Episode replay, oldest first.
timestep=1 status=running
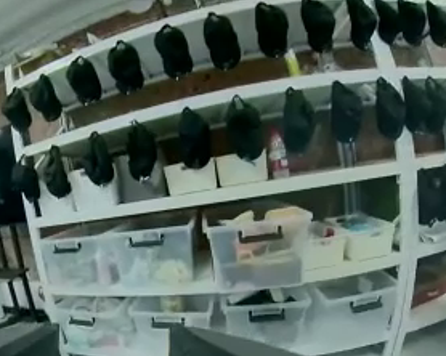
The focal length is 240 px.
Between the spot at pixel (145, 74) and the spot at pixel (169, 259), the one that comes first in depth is the spot at pixel (169, 259).
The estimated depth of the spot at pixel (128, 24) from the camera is 168.8cm.
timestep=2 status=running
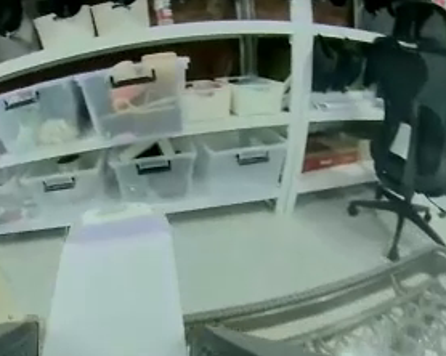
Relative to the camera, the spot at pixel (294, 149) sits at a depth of 138.1cm.
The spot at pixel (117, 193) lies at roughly 121.3cm from the camera.
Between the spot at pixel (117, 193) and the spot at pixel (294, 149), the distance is 97.1cm.
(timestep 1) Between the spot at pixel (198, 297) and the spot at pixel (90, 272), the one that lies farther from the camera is the spot at pixel (198, 297).
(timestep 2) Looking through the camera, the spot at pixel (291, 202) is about 154.2cm away.
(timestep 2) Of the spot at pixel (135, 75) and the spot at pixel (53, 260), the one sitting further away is the spot at pixel (53, 260).
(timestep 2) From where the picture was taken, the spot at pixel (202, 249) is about 125.9cm away.
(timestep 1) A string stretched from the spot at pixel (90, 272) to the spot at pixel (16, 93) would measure 110.4cm.
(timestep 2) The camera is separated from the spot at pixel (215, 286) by 107.3cm.
